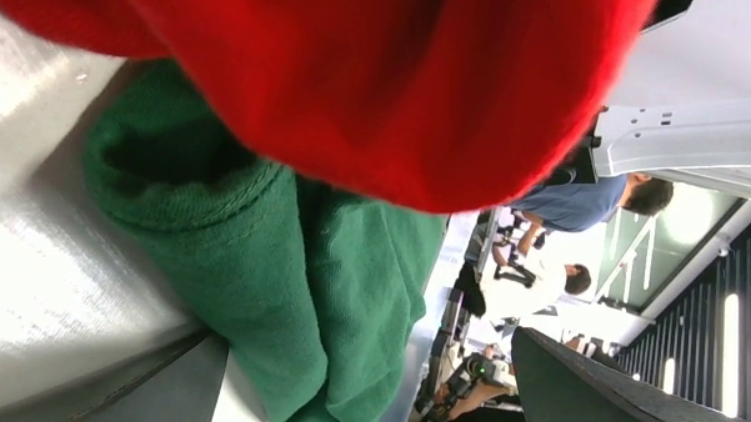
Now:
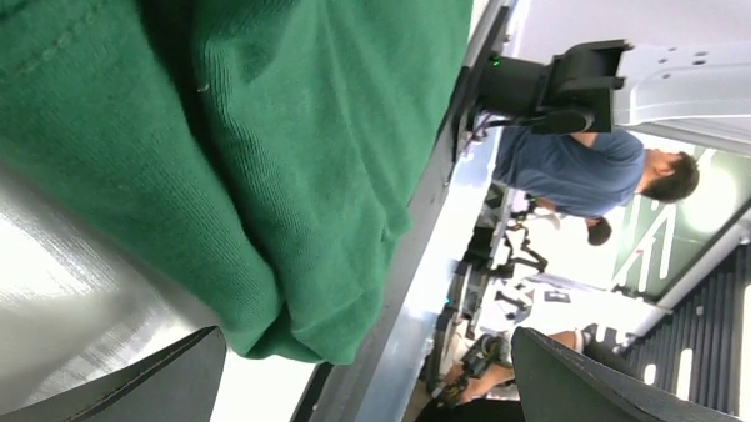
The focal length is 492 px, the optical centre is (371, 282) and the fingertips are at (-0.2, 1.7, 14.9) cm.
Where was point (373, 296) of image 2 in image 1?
[396, 374]
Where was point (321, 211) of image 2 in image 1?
[369, 307]
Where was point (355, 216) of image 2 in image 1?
[390, 308]
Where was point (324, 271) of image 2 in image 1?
[363, 355]
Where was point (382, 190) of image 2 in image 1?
[407, 284]
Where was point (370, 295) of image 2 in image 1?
[394, 373]
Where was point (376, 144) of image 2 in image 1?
[402, 244]
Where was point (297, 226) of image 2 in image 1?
[355, 321]
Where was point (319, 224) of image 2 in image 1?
[367, 317]
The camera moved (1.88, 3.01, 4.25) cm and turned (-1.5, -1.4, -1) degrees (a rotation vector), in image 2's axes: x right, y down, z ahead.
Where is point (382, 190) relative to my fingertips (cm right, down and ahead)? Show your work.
Match in image 1: (407, 284)
Lens distortion: small
Corrected for the turn = (407, 284) rotated by (1.5, 1.4, 1) degrees = (419, 272)
Parallax in y = 272 - 190 = 82 px
Pixels from centre = 272 - 282 = -10 px
Depth = (focal length · move down - pixels from centre · move ahead) / parallax = (492 · 3.01 - (-10) · 4.25) / 82 = (1480.92 - (-42.5)) / 82 = 1523.42 / 82 = 18.6 cm
Right of the camera = (x - centre x) · depth / focal length = (382 - 371) · 18.6 / 492 = 0.4 cm
Down from the camera = (y - centre y) · depth / focal length = (190 - 282) · 18.6 / 492 = -3.5 cm
From the fingertips = (right, down, depth) - fingertips = (0.4, -3.5, 18.6) - (-0.2, 1.7, 14.9) = (0.6, -5.2, 3.7) cm
Would the fingertips close on that exact spot? no
